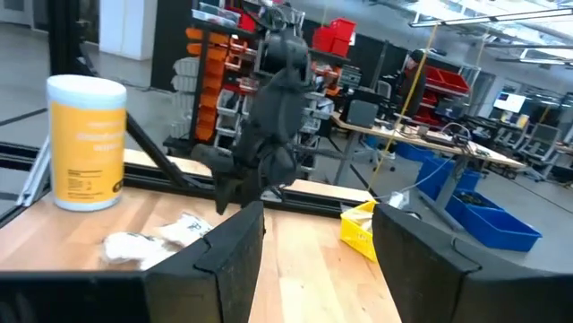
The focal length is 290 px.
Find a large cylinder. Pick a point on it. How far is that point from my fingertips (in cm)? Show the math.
Where the fingertips would meet: at (315, 211), depth ≈ 10.9 cm
Large cylinder: at (86, 99), depth ≈ 43.5 cm
Forward = object depth − fingertip depth = 43.5 − 10.9 = 32.6 cm
Right of the fingertips ≈ -31.7 cm
Down from the fingertips ≈ -11.5 cm
Distance = √(forward² + right² + down²) = √(32.6² + (-31.7)² + (-11.5)²) = 46.9 cm
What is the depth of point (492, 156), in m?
2.522
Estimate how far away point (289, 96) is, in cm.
36.7
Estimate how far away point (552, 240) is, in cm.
300.0
